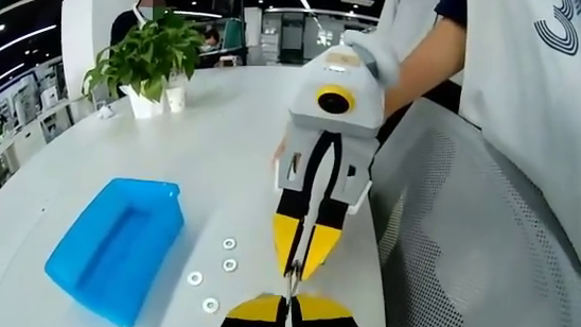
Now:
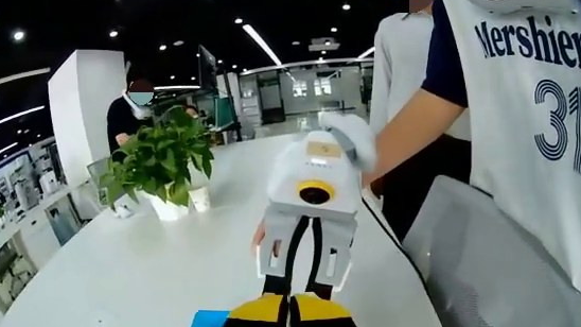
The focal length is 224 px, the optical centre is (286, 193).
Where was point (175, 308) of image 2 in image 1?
hidden
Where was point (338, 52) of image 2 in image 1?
[371, 10]
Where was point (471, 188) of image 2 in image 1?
[457, 116]
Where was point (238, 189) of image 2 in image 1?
[219, 97]
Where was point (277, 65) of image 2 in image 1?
[305, 8]
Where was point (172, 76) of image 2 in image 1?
[193, 2]
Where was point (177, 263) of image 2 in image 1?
[131, 151]
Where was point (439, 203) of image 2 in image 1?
[415, 128]
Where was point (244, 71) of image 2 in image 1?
[270, 8]
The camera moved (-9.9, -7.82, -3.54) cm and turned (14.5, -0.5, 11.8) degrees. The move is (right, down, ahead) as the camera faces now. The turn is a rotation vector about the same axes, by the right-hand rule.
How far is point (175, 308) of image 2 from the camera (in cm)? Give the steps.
Same point in image 1: hidden, so can't triangulate
Depth ≈ 33.2 cm
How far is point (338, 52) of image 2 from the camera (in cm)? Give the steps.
Same point in image 1: (371, 10)
Lens distortion: too large to triangulate
Depth ≈ 490.7 cm
